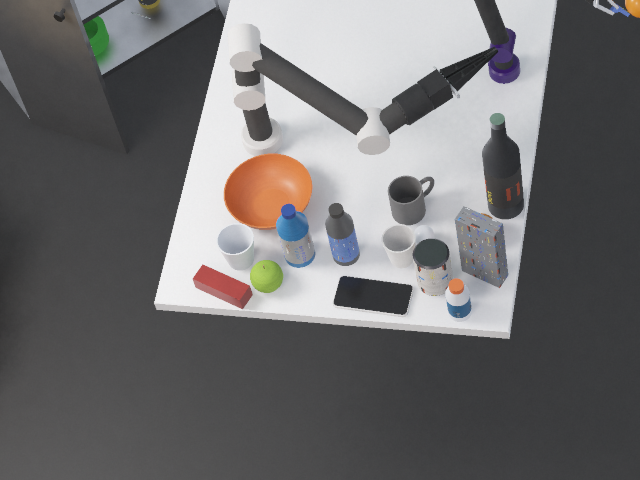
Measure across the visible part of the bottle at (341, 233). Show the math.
Actual size ≈ 5.3 cm
Opposite edges: (328, 237), (354, 231)
Apparent size = √((354 - 328)² + (237 - 231)²) = 27 px
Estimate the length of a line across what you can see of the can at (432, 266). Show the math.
Actual size ≈ 7.0 cm
Opposite edges: (415, 269), (450, 264)
Apparent size = √((450 - 415)² + (269 - 264)²) = 35 px
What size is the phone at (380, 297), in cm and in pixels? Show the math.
Actual size ≈ 15.8 cm
Opposite edges: (335, 291), (410, 301)
Apparent size = √((410 - 335)² + (301 - 291)²) = 76 px
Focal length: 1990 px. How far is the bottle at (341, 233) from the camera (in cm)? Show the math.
Distance from the camera = focal length · actual size / apparent size = 1990 · 5.3 / 27 = 390.6 cm
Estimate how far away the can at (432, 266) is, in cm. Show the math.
Distance from the camera = focal length · actual size / apparent size = 1990 · 7.0 / 35 = 398.0 cm
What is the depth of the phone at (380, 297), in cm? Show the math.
Distance from the camera = focal length · actual size / apparent size = 1990 · 15.8 / 76 = 413.7 cm
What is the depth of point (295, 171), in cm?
423.2
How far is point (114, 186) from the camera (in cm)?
507.3
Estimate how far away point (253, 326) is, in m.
4.79
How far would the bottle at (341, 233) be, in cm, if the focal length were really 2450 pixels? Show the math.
Distance from the camera = focal length · actual size / apparent size = 2450 · 5.3 / 27 = 480.9 cm
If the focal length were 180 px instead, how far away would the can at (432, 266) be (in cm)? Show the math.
Distance from the camera = focal length · actual size / apparent size = 180 · 7.0 / 35 = 36.0 cm
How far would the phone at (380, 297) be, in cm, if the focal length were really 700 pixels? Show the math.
Distance from the camera = focal length · actual size / apparent size = 700 · 15.8 / 76 = 145.5 cm
